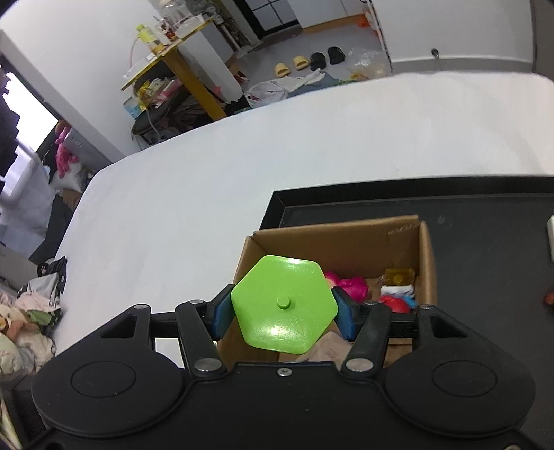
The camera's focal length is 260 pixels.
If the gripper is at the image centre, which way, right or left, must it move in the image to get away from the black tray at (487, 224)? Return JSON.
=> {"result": "left"}
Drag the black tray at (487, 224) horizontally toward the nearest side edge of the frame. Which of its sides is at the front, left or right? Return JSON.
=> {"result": "right"}
